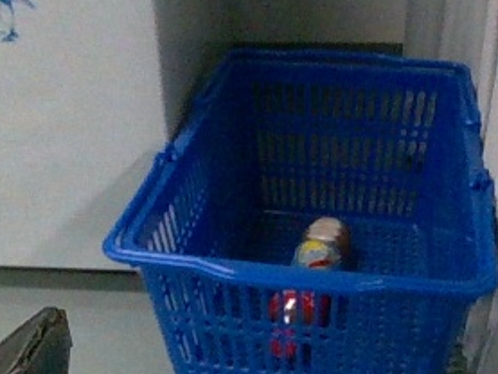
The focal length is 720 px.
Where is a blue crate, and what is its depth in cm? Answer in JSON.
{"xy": [283, 159], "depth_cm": 99.5}
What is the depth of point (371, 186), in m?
0.999
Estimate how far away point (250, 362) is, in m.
0.707
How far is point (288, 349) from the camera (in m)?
0.692
